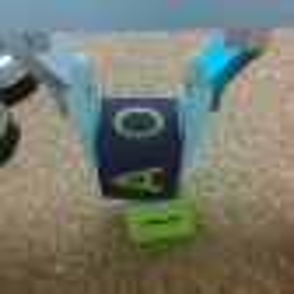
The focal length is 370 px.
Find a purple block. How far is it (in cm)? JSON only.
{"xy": [138, 148], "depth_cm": 16.6}
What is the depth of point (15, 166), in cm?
25.1
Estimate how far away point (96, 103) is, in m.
0.173
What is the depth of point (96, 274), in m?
0.194
